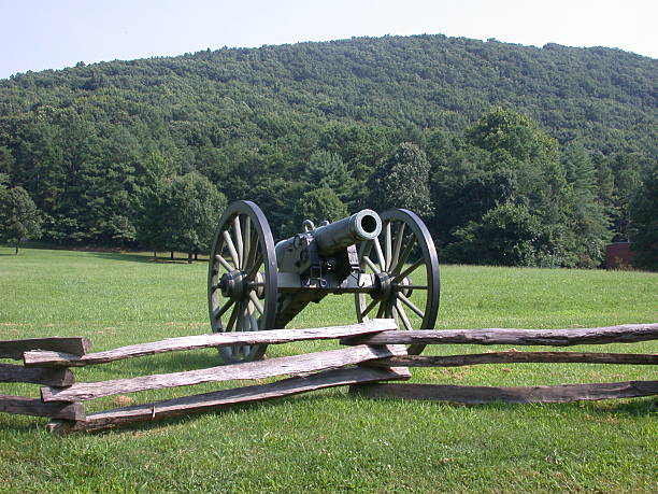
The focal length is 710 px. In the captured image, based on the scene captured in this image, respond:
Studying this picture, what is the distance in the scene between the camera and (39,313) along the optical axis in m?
18.4

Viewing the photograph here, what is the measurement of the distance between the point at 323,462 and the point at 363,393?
198cm

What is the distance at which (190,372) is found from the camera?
5969 mm

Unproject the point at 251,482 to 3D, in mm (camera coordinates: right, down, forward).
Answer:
(-522, 1576, 4742)

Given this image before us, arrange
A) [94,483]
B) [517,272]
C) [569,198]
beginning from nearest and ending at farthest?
[94,483] → [517,272] → [569,198]

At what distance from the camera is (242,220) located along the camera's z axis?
9.30 meters

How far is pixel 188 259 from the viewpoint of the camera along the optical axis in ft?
187

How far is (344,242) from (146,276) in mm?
27937

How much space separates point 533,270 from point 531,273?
9.37ft

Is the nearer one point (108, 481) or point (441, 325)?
point (108, 481)

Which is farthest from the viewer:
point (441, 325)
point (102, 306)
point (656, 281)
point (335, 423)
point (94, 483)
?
point (656, 281)

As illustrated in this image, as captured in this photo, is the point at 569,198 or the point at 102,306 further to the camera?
the point at 569,198

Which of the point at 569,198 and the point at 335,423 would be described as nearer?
the point at 335,423

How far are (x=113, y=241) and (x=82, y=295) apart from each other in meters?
48.3

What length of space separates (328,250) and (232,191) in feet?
222

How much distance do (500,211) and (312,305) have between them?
3236 cm

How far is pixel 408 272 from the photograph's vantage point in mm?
9391

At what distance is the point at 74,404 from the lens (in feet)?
18.5

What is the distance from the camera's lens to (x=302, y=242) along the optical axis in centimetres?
880

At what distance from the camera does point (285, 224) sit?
65.1 m

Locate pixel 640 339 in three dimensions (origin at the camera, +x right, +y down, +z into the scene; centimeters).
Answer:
(271, 80, 617)

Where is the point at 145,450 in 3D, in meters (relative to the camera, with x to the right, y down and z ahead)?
(-1.38, 1.52, 5.32)

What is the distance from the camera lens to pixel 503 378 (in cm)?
827
